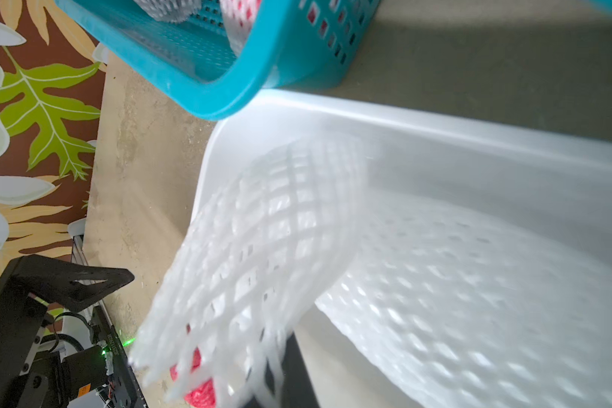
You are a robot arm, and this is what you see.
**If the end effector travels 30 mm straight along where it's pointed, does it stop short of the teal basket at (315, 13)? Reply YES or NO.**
YES.

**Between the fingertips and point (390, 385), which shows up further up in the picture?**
The fingertips.

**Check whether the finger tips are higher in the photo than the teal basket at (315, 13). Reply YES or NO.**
NO.

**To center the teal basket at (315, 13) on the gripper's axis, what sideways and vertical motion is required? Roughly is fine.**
Right 16 mm, then up 105 mm.

